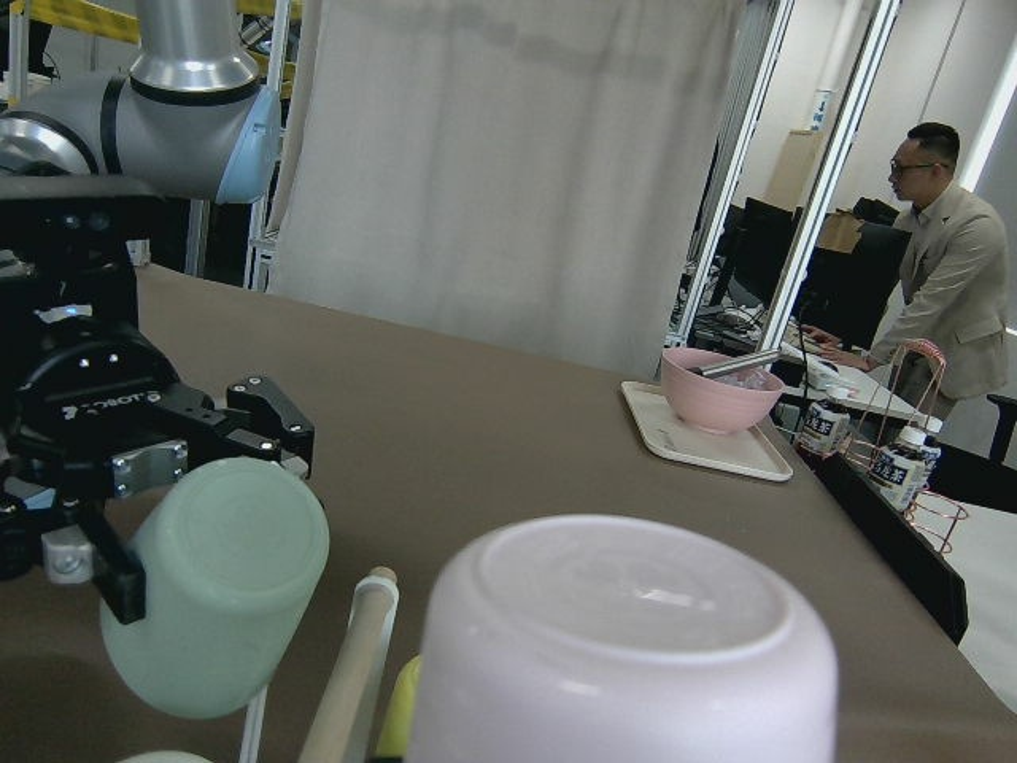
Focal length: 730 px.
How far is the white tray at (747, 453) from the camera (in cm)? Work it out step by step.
True size ≈ 25.6 cm
Opposite edges: (631, 410), (791, 474)
Size in the image = √((791 − 631)² + (474 − 410)²) = 172 px
Distance from the camera = focal length × true size ÷ size in the image = 730 × 25.6 ÷ 172 = 108.7 cm
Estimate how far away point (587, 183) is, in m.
1.894
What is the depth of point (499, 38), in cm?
180.3
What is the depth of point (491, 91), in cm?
183.3
